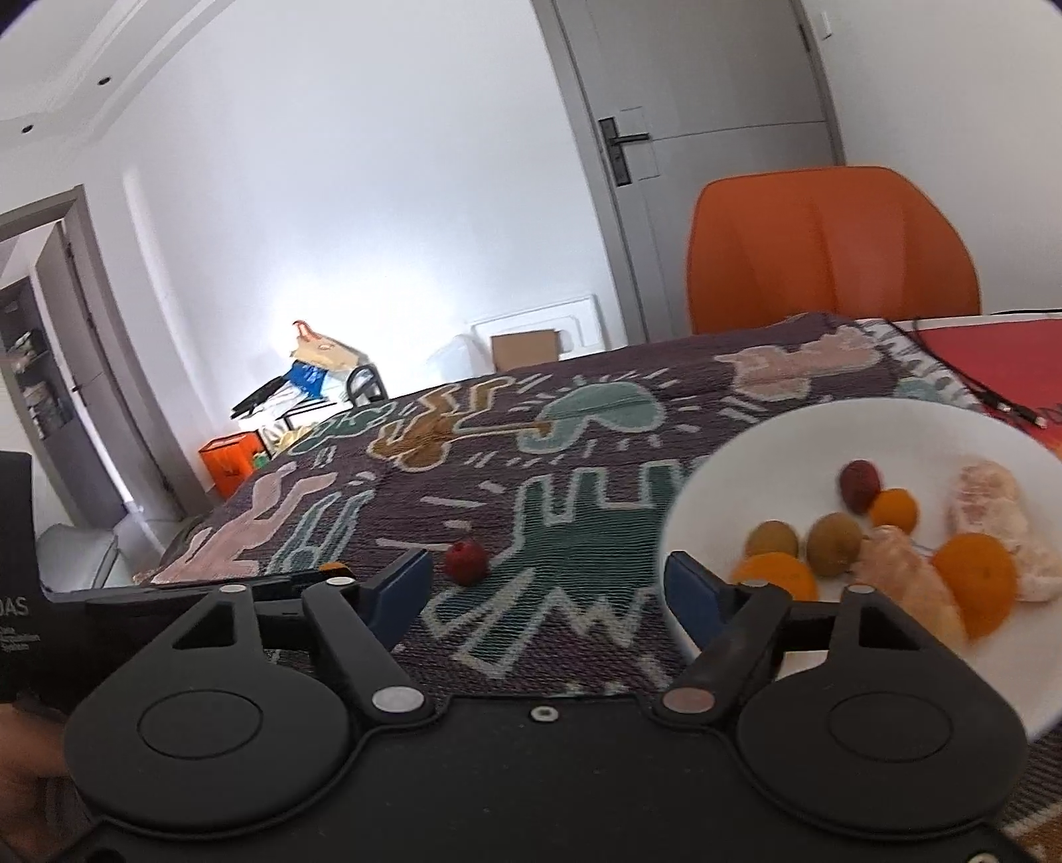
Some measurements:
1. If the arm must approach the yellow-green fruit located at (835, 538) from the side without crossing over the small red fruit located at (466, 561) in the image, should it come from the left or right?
right
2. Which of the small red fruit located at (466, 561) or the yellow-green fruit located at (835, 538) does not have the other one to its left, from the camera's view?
the small red fruit
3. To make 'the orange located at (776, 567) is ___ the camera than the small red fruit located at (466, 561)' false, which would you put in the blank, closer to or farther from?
farther from
